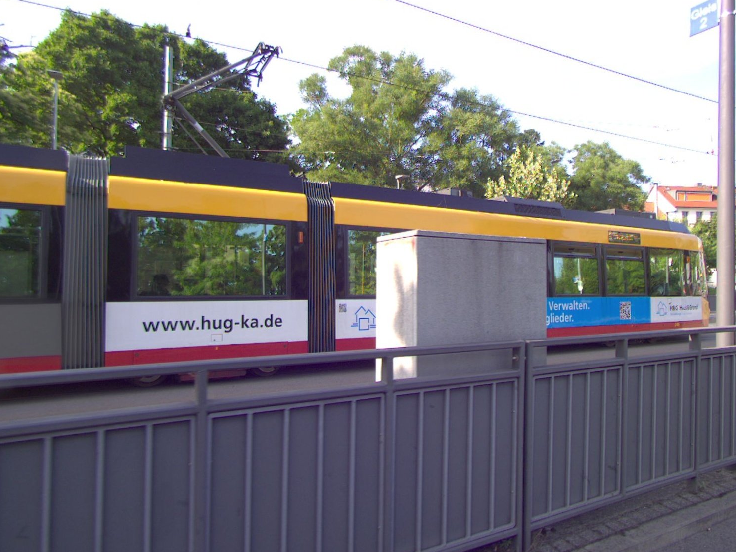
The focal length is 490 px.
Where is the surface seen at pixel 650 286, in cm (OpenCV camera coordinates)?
(747, 27, 1258)

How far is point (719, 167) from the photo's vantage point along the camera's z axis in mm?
3227

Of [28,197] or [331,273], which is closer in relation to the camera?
[28,197]

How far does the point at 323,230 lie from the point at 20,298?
4328 mm

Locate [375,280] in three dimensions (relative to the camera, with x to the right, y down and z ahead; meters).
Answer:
(0.04, 0.02, 2.34)

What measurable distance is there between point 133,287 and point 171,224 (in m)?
2.60

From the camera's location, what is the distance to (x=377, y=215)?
8951 millimetres

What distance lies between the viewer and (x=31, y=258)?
6.70 m

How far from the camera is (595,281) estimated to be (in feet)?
38.2

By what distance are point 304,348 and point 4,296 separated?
4066 millimetres

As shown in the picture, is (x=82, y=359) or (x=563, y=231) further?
(x=563, y=231)

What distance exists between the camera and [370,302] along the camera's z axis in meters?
2.38

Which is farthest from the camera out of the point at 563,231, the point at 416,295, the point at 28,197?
the point at 563,231

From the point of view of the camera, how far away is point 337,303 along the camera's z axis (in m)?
8.50

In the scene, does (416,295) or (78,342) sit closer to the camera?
(416,295)

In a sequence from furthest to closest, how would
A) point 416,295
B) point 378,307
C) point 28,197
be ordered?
point 28,197 > point 378,307 > point 416,295

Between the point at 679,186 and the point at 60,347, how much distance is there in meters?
83.9

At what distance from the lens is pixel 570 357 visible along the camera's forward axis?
32.5 feet

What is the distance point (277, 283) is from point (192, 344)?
1787 mm

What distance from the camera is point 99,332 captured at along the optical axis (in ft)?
22.8

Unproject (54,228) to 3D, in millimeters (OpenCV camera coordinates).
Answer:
(-4087, -599, 6614)

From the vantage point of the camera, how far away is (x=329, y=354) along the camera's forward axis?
28.3 ft

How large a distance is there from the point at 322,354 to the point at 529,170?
11.7m
